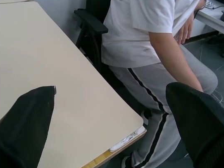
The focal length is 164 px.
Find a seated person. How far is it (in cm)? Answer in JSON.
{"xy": [156, 43], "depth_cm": 57.2}
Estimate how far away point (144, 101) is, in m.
0.694
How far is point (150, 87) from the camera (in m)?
0.652
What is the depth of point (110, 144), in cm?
22.6
